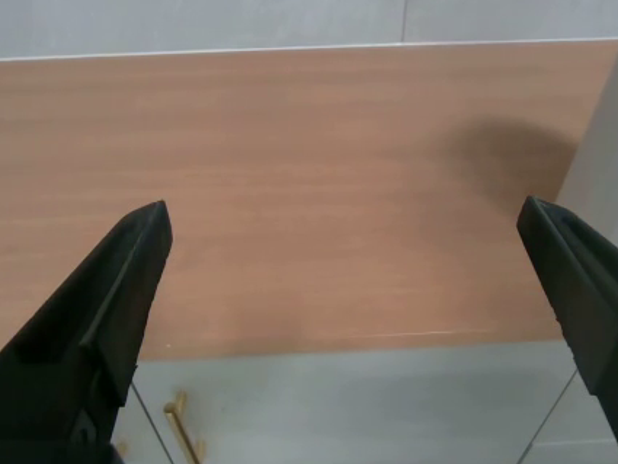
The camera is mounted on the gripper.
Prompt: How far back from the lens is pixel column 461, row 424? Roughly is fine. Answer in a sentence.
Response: Pixel column 461, row 424 appears at a camera distance of 47 centimetres.

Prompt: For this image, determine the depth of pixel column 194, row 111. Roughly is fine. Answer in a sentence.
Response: By my estimate, pixel column 194, row 111 is 63 centimetres from the camera.

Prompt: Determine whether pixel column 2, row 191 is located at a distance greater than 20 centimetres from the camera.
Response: yes

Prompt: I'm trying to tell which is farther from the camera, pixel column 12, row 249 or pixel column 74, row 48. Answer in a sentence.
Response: From the camera's viewpoint, the farther of pixel column 12, row 249 and pixel column 74, row 48 is pixel column 74, row 48.

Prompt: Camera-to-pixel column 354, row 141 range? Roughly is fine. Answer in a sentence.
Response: The distance from the camera to pixel column 354, row 141 comes out to 57 centimetres.

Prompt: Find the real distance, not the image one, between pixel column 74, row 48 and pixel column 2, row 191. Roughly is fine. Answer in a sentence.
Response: The distance from pixel column 74, row 48 to pixel column 2, row 191 is 40 centimetres.

